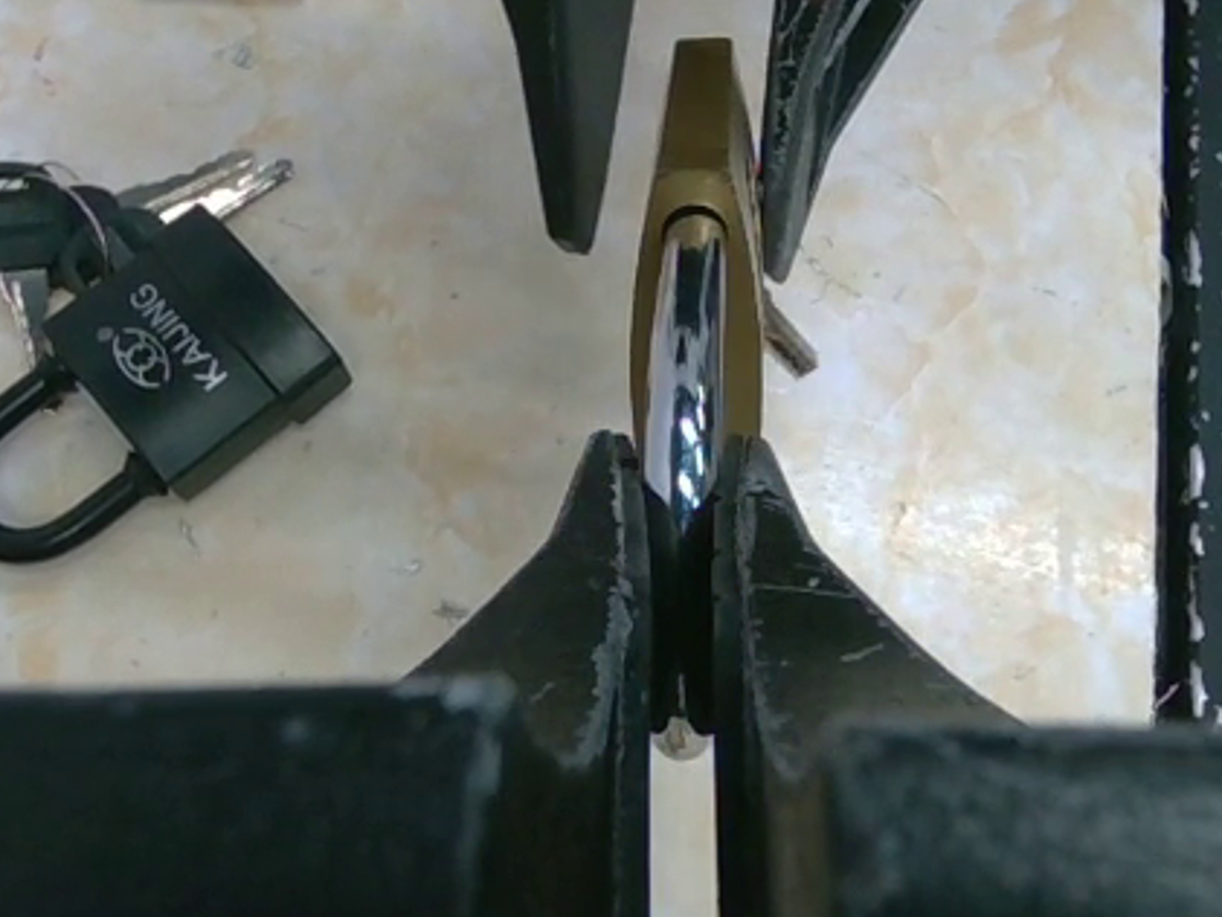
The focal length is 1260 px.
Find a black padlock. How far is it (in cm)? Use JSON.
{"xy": [187, 343], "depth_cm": 28.4}
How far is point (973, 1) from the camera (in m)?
0.39
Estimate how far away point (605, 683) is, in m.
0.08
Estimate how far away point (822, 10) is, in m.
0.20
